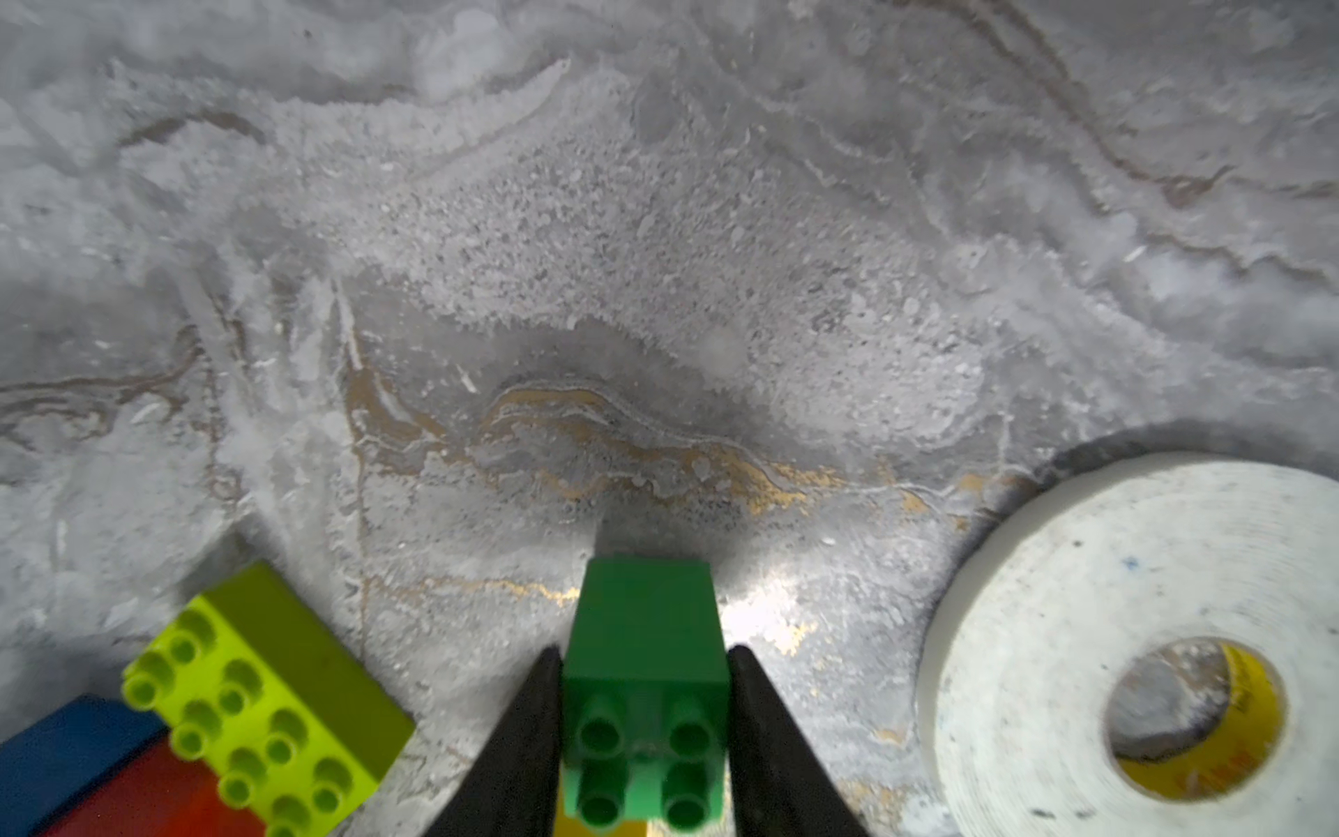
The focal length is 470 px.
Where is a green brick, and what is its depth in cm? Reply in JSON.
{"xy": [267, 702], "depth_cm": 11.8}
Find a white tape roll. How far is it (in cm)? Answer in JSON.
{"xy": [1169, 547], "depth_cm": 11.0}
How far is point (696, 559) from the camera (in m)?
0.127
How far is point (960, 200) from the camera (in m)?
0.112
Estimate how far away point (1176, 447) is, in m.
0.116
